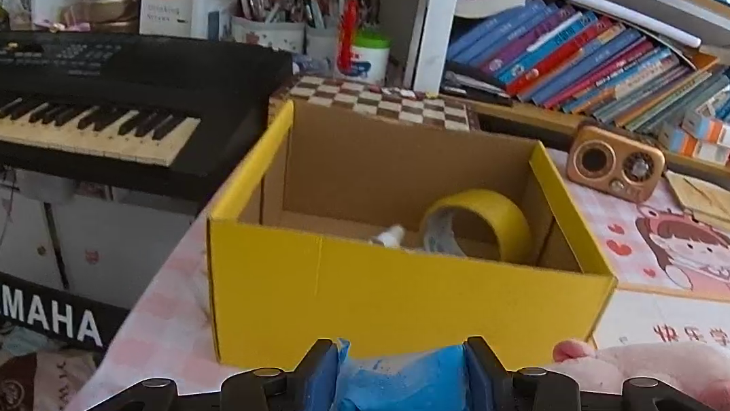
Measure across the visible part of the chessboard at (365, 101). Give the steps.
Physical size ≈ 28.9 cm
Edges: (273, 95), (469, 109)
Size in pixels = √((469 - 273)² + (109 - 95)²) = 196 px
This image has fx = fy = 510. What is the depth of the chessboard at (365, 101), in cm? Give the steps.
Distance = focal length · physical size / size in pixels = 510 · 28.9 / 196 = 75.2 cm
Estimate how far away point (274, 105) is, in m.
0.66
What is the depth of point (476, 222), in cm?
44.9
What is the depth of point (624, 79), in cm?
83.7
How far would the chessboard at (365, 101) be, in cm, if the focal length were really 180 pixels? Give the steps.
Distance = focal length · physical size / size in pixels = 180 · 28.9 / 196 = 26.5 cm
